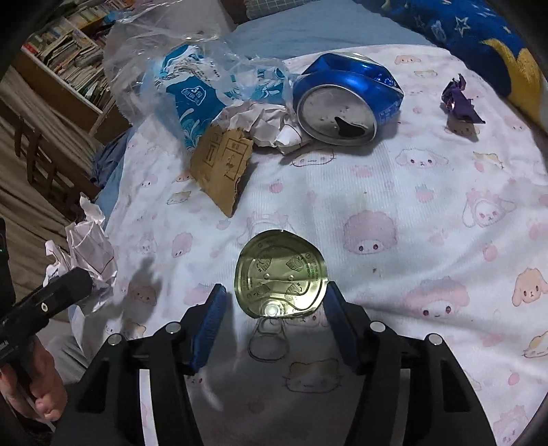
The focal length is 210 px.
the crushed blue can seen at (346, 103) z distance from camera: 101 millimeters.
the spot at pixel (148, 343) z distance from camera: 68 millimeters.
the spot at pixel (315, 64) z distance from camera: 134 millimeters.
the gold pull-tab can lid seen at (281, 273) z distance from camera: 109 millimeters.
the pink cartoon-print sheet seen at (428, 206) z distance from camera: 90 millimeters.
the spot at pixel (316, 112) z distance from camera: 116 millimeters.
